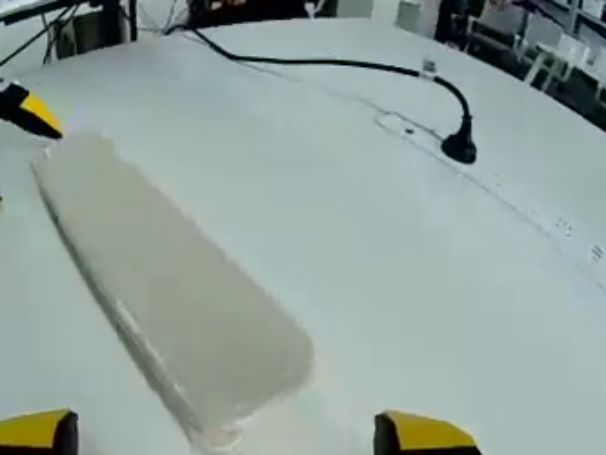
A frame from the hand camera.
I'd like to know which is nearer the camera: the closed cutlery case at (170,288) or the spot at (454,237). The closed cutlery case at (170,288)
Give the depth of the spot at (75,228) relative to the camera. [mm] 205 mm
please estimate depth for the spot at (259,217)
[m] 0.241 m
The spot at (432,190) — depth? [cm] 29.8 cm
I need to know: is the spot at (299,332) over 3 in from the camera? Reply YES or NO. YES
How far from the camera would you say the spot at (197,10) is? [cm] 191.1 cm
